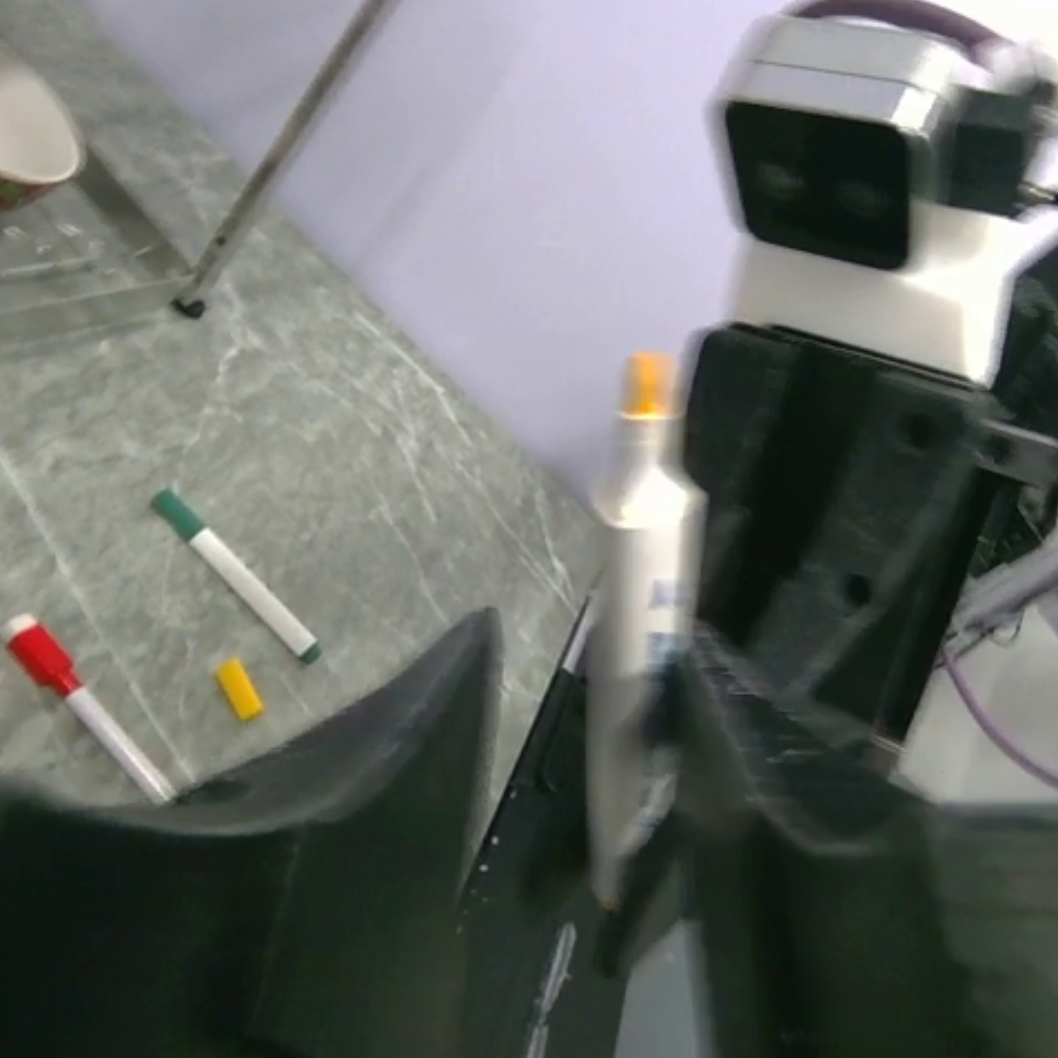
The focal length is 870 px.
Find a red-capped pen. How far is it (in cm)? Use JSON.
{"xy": [83, 699], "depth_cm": 37.0}
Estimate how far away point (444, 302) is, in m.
0.829
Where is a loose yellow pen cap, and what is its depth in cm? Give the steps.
Position in the image: (238, 688)
Opposite edges: (225, 664), (252, 717)
Apparent size = √((252 - 225)² + (717 - 664)²) = 59 px
Actual size ≈ 3.1 cm
Distance from the camera = focal length × actual size / apparent size = 870 × 3.1 / 59 = 45.7 cm
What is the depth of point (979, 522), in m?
0.180
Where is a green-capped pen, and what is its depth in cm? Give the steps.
Position in the image: (238, 577)
Opposite edges: (157, 494), (316, 658)
Apparent size = √((316 - 157)² + (658 - 494)²) = 228 px
Actual size ≈ 12.4 cm
Distance from the camera = focal length × actual size / apparent size = 870 × 12.4 / 228 = 47.3 cm
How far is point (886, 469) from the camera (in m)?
0.168
